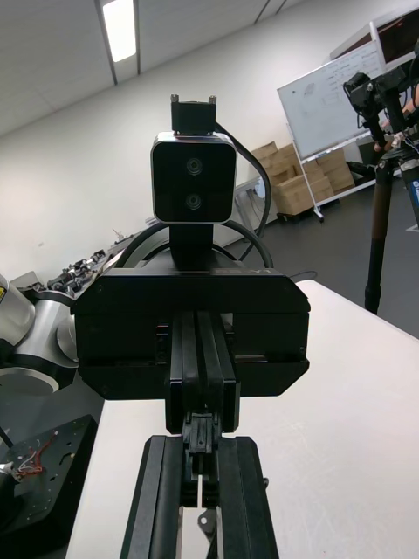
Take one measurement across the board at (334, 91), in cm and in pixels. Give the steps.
True size ≈ 86.9 cm
Endpoints: (323, 66), (353, 136)
Size in the image = √((353 - 323)² + (136 - 66)²) = 76 px
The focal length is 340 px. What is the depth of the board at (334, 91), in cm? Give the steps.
Distance = focal length · true size / size in the image = 340 · 86.9 / 76 = 388.8 cm
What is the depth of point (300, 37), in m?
4.674
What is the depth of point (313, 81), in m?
3.916
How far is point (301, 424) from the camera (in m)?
0.593
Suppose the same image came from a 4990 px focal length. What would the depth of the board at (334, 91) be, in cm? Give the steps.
Distance = focal length · true size / size in the image = 4990 · 86.9 / 76 = 5705.7 cm
